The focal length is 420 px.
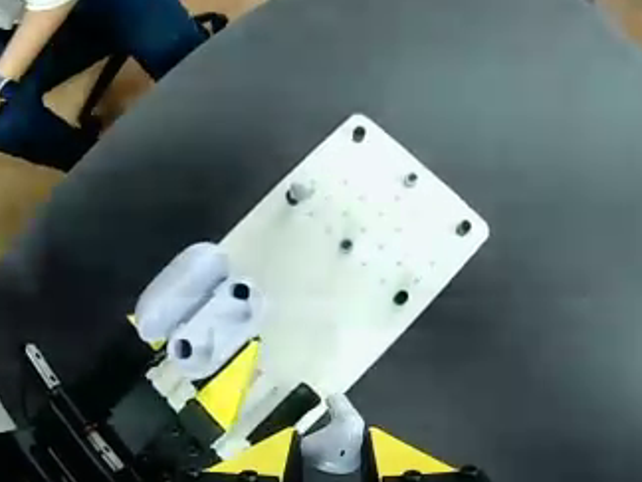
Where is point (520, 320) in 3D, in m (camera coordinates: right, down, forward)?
(0.170, 0.065, 0.326)

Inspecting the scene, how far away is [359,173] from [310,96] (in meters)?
0.096

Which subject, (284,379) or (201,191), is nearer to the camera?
(284,379)

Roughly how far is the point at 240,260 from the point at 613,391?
0.362 m

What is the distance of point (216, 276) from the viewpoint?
0.542 feet

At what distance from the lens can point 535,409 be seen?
307mm

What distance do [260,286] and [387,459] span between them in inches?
10.10

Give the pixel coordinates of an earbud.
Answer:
(335,431)

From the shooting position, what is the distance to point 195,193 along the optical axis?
0.370 meters

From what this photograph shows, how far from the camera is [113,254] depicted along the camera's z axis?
362 millimetres

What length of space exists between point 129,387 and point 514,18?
0.509m

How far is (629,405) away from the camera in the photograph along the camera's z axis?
0.299m

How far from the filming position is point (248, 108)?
38.7 centimetres

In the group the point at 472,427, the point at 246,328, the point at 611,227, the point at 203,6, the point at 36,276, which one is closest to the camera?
the point at 246,328

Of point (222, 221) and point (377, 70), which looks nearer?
point (222, 221)

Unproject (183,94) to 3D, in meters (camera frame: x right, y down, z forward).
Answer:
(-0.141, -0.152, 0.397)

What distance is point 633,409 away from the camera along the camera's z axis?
298 mm

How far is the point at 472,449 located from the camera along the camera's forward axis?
0.303 meters
